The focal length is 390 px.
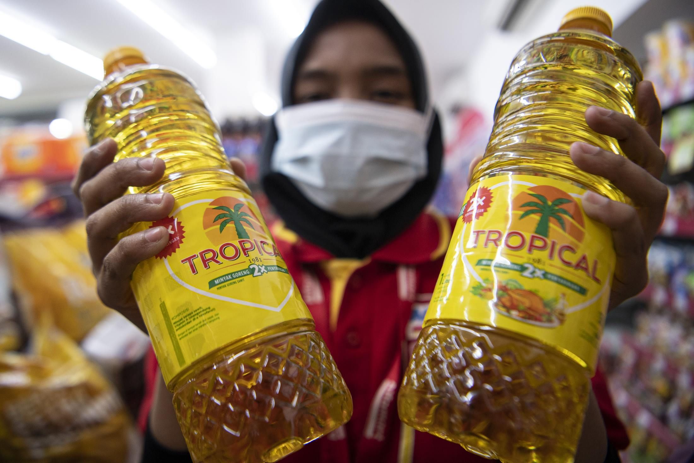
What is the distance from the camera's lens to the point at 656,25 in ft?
7.38

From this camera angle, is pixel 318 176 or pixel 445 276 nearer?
pixel 445 276

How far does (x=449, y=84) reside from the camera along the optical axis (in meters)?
9.20

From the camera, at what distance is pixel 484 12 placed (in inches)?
222

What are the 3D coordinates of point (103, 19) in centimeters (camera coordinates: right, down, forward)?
(-322, -281, 520)

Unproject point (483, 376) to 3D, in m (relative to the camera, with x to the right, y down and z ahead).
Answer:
(0.21, 0.22, 0.60)

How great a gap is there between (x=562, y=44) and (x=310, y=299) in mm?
836

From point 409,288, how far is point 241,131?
10.0 ft

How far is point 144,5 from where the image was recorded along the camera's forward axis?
5.18 meters

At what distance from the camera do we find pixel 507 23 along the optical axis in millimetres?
4094

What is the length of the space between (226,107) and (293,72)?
18.2 ft

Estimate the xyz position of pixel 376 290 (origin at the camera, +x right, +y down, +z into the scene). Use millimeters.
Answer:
(84, 168, 1117)

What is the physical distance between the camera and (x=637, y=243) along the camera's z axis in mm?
631

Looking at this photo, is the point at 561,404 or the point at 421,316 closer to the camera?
the point at 561,404

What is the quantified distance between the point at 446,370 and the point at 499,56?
548 centimetres

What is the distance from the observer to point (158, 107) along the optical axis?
821 millimetres

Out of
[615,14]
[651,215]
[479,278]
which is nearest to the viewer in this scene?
[479,278]

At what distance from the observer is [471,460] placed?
2.95ft

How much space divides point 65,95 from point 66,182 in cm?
582

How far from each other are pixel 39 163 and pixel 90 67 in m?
3.94

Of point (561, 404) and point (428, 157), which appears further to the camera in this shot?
point (428, 157)

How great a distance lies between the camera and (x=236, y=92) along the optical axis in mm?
6477

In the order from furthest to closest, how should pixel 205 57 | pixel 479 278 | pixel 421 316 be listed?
1. pixel 205 57
2. pixel 421 316
3. pixel 479 278
